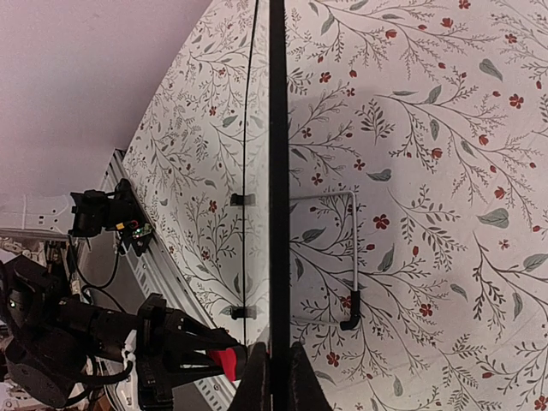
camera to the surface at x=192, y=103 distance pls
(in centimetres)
50.8 cm
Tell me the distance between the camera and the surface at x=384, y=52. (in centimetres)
30.7 cm
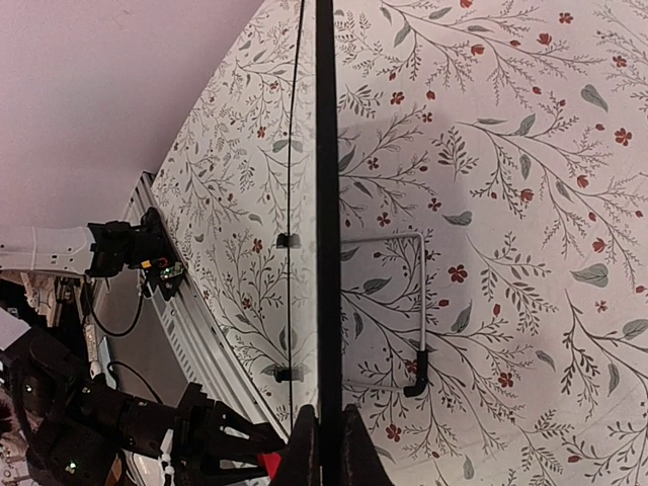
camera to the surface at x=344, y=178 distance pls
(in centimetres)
37.6 cm
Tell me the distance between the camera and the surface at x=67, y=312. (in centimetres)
111.3 cm
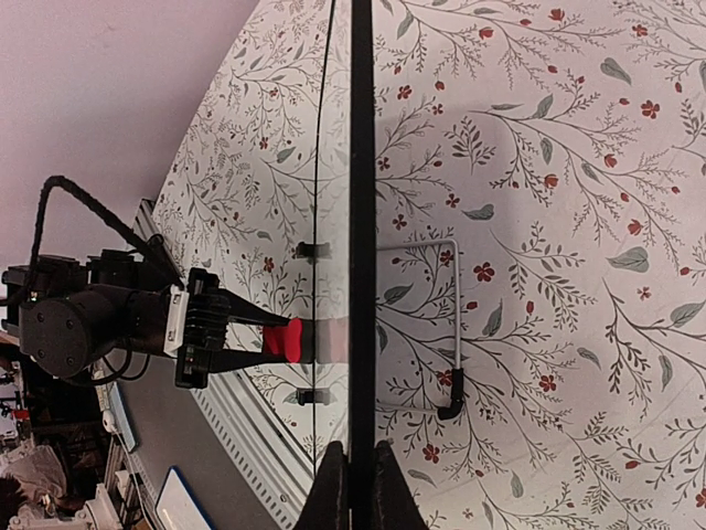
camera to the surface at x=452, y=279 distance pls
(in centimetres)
31.2 cm
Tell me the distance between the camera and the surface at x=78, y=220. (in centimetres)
63.4 cm
